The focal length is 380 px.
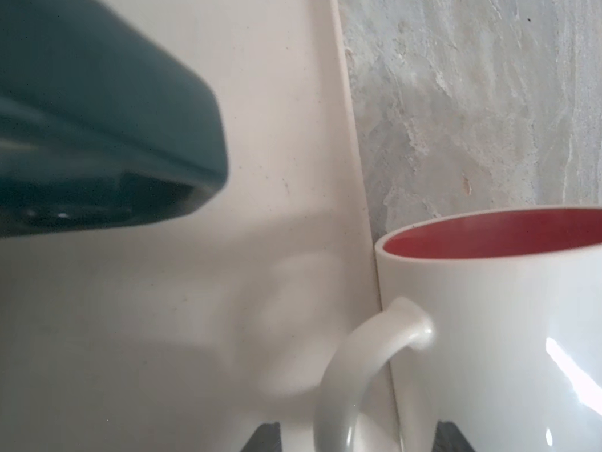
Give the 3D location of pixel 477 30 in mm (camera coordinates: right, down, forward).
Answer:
(104, -108, 210)

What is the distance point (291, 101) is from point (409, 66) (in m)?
0.074

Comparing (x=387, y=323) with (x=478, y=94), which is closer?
(x=387, y=323)

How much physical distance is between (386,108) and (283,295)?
3.43 inches

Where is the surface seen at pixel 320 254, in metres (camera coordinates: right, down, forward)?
(0.008, 0.009, 0.131)

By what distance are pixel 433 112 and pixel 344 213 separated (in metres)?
0.079

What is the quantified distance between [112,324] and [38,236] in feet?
0.077

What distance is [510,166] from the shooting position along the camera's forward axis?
0.215m

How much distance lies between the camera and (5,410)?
8.7 centimetres

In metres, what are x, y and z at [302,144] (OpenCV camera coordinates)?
(0.001, -0.026, 0.131)

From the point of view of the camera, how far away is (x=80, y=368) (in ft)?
0.308

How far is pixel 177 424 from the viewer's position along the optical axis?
4.05 inches

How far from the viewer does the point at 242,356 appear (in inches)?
4.46

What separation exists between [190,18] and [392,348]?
0.343 feet

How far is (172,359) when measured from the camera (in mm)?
104

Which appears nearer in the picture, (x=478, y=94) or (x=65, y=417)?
(x=65, y=417)

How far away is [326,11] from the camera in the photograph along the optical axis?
14.3 cm

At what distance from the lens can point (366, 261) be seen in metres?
0.141

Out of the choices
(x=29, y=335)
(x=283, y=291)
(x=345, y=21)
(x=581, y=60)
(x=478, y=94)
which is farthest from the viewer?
(x=581, y=60)

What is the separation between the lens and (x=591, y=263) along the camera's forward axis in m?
0.091

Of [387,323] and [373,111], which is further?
[373,111]

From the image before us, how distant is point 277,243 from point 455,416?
73mm

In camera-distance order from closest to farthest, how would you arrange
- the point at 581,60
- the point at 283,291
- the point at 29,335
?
the point at 29,335, the point at 283,291, the point at 581,60
